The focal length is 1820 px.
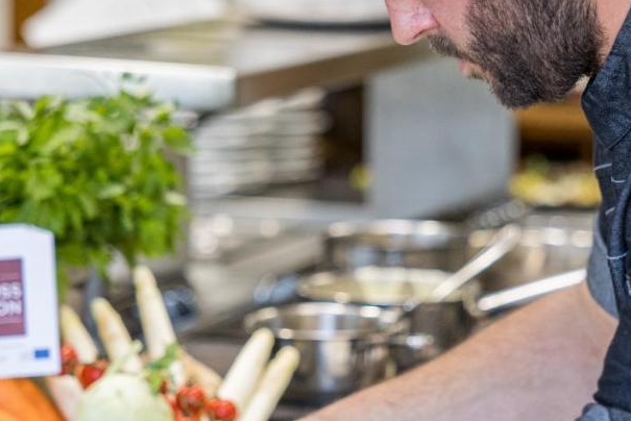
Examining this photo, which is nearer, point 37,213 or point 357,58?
point 37,213

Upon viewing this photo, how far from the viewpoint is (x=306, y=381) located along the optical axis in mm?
2296

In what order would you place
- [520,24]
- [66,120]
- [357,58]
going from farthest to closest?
[357,58]
[66,120]
[520,24]

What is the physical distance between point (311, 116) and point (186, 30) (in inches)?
50.4

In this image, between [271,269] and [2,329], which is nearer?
[2,329]

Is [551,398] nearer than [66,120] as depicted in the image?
Yes

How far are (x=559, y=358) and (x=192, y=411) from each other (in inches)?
18.7

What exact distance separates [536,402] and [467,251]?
1.31 m

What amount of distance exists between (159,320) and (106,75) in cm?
35

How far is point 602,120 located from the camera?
1.39m

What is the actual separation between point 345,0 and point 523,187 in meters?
1.32

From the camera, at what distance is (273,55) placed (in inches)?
104

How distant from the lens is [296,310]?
2.52m

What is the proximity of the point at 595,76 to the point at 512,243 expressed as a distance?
171 cm

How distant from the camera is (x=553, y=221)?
3.39 meters

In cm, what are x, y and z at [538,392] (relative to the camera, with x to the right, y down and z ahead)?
(22, 18, 176)

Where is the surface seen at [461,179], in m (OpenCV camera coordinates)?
(0.30, -0.06, 3.71)

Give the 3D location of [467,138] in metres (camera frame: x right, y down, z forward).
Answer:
(0.31, -0.15, 3.71)

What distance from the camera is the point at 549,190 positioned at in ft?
13.4

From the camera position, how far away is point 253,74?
2.42 metres

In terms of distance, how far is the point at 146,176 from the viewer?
7.00 feet

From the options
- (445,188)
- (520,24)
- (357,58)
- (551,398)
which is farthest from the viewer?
(445,188)

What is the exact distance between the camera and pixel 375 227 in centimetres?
306
